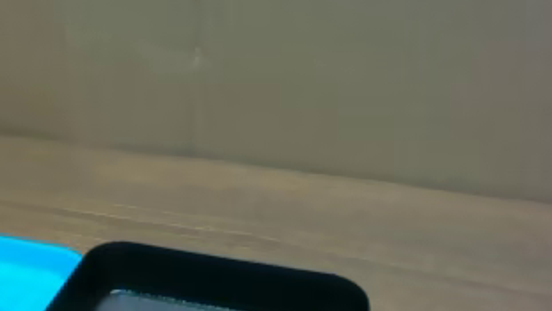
1. I need the actual distance from the spot at pixel column 373, row 61 to the spot at pixel column 464, row 169, not the on-screen one. Answer in a sentence.
The distance from the spot at pixel column 373, row 61 to the spot at pixel column 464, row 169 is 14.1 centimetres.
2. Distance from camera to the spot at pixel column 73, row 118: does it exceed 34 centimetres?
yes
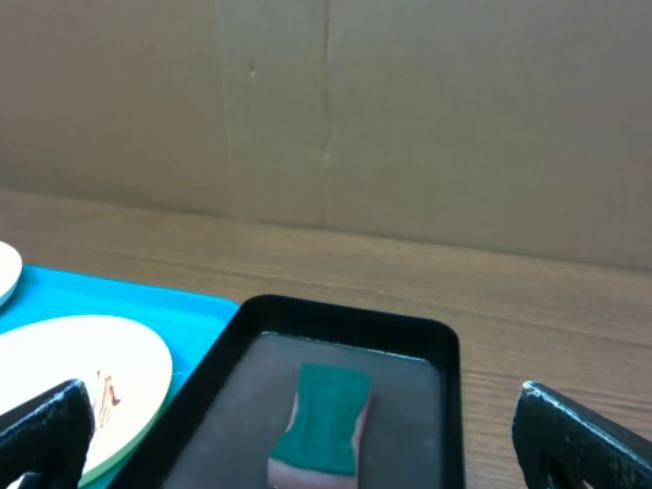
3. I need the actual distance from the spot at pixel column 416, row 307 to the spot at pixel column 38, row 450, not the on-screen one. Answer in a sentence.
The distance from the spot at pixel column 416, row 307 to the spot at pixel column 38, row 450 is 42.5 centimetres.
4. Distance from camera to the spot at pixel column 141, row 186: does it exceed 30 centimetres?
yes
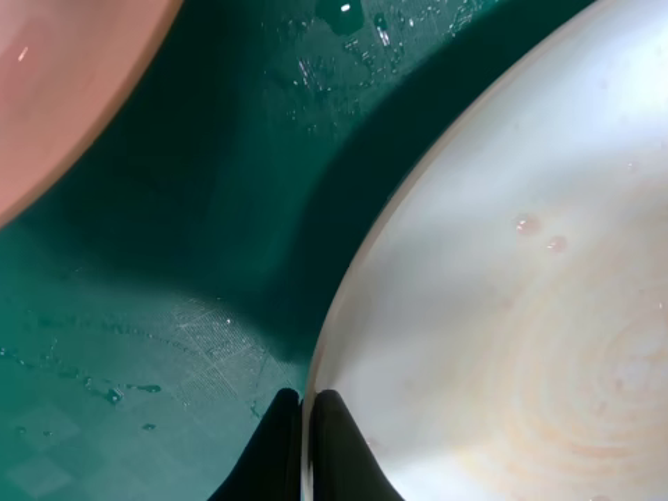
5. I need the actual distance from the spot at pixel column 45, row 452 to the spot at pixel column 525, row 39, not the on-screen one. Answer in a sentence.
The distance from the spot at pixel column 45, row 452 to the spot at pixel column 525, row 39 is 14.2 centimetres.
6. Distance from camera to the spot at pixel column 525, row 39: does it exceed 20 centimetres?
no
